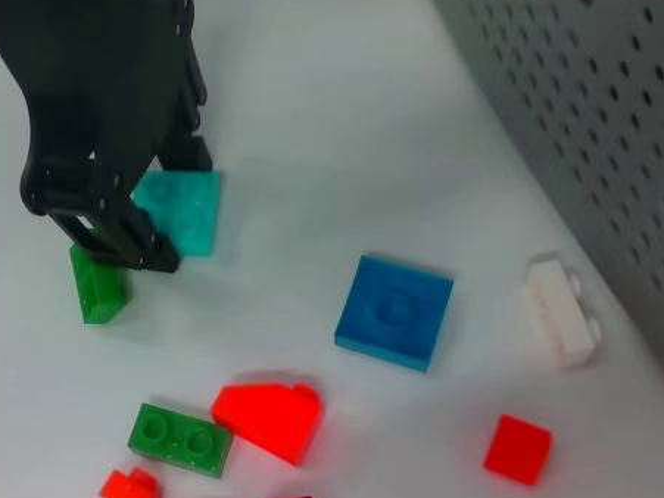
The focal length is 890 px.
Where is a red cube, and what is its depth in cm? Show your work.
Location: (517, 454)
Edges: (508, 478), (529, 423)
Apparent size = √((529 − 508)² + (478 − 423)²) = 59 px
True size ≈ 1.8 cm
Depth = focal length × true size / apparent size = 890 × 1.8 / 59 = 27.2 cm
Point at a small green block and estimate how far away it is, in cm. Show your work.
Location: (168, 436)
Edges: (134, 426), (225, 454)
Apparent size = √((225 − 134)² + (454 − 426)²) = 95 px
True size ≈ 3.2 cm
Depth = focal length × true size / apparent size = 890 × 3.2 / 95 = 30.0 cm
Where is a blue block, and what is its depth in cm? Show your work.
Location: (396, 304)
Edges: (347, 297), (440, 326)
Apparent size = √((440 − 347)² + (326 − 297)²) = 97 px
True size ≈ 3.2 cm
Depth = focal length × true size / apparent size = 890 × 3.2 / 97 = 29.4 cm
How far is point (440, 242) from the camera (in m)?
0.319
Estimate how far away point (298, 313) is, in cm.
31.6
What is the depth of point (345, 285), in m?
0.318
